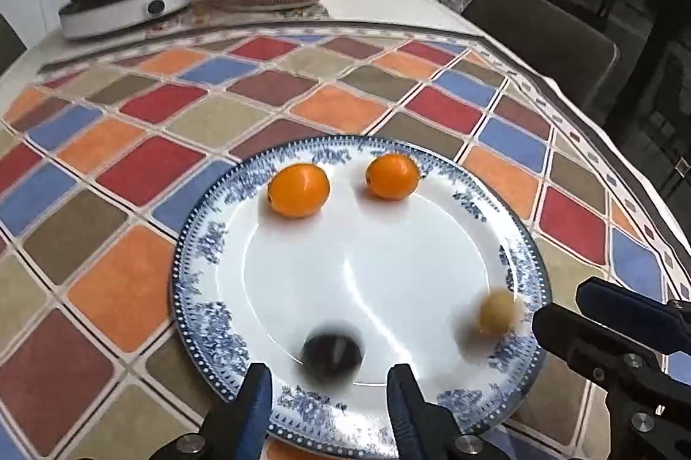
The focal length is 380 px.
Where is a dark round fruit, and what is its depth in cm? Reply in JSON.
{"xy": [332, 356], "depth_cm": 16.0}
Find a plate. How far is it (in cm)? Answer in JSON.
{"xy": [403, 273], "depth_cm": 21.1}
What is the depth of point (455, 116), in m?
0.33
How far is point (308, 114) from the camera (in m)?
0.30
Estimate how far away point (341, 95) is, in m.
0.32
